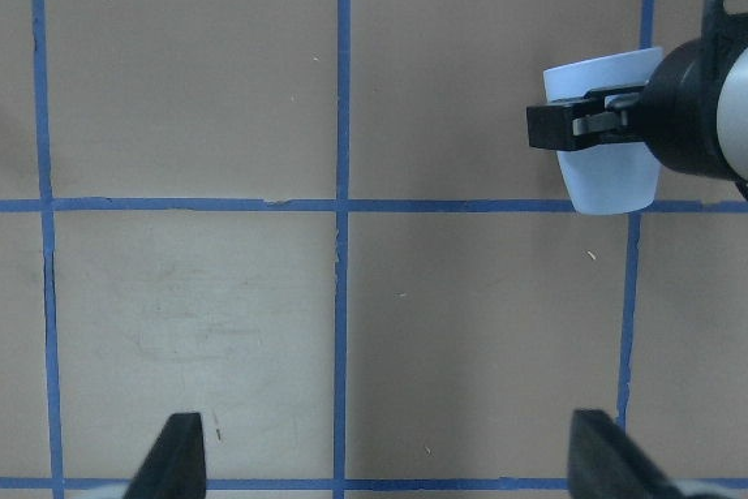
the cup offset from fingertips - 0.17 meters right / 0.05 meters up / 0.27 meters forward.
